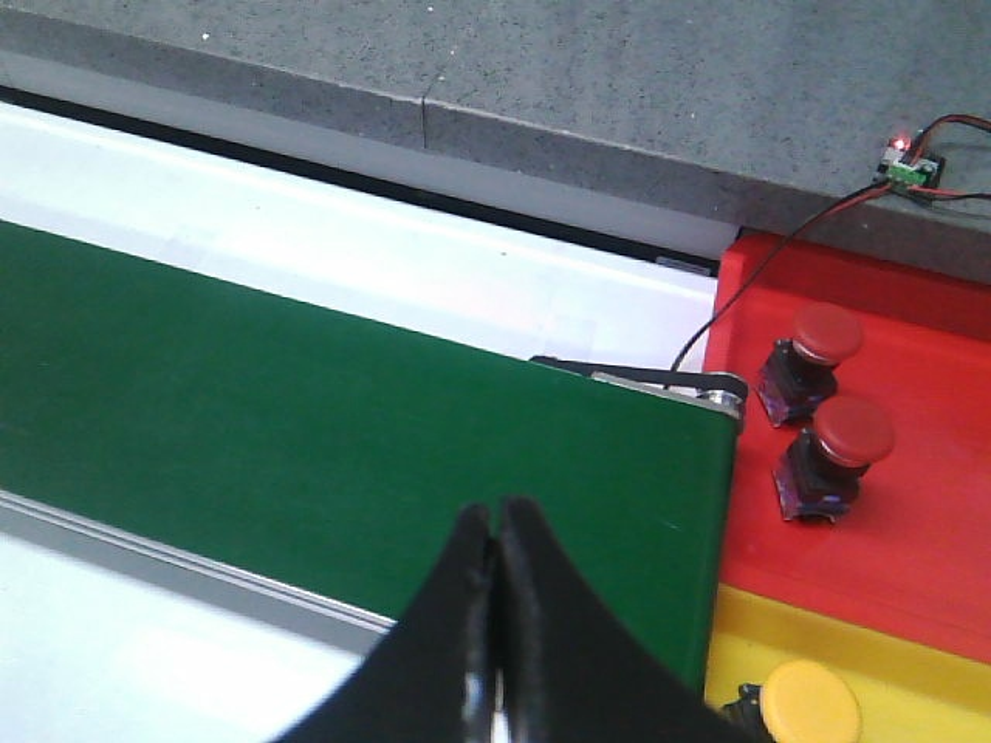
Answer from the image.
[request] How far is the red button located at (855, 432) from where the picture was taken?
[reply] roughly 37 cm
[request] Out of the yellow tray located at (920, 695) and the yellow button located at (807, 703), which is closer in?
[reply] the yellow button
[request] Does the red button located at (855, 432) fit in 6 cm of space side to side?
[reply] yes
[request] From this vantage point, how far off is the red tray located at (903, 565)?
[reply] roughly 41 cm
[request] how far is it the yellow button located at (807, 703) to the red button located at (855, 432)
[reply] roughly 13 cm
